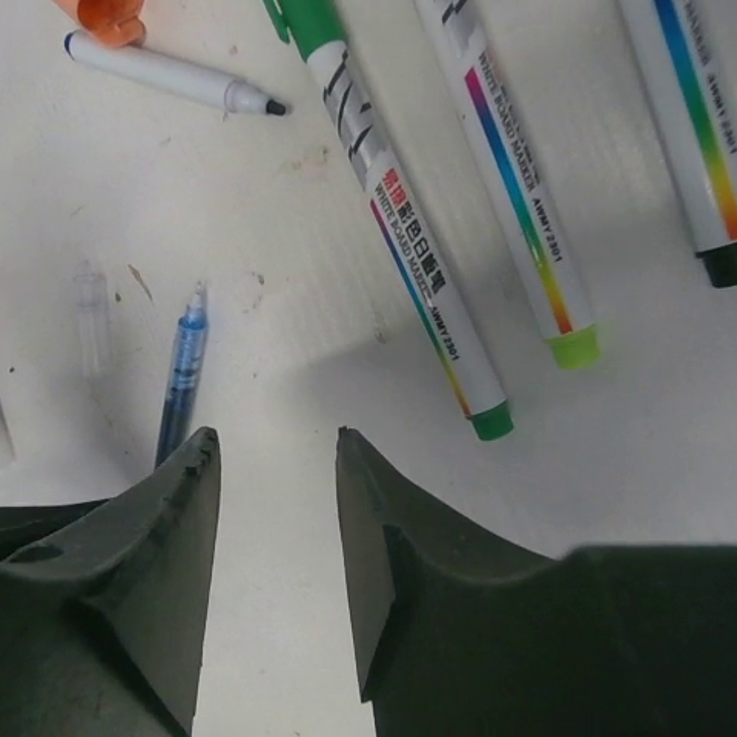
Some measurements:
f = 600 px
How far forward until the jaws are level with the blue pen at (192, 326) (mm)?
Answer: 60
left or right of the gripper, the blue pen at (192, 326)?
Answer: left
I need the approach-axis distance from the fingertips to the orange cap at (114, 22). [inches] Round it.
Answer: 4
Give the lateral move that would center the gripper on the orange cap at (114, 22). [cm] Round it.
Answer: left: 5
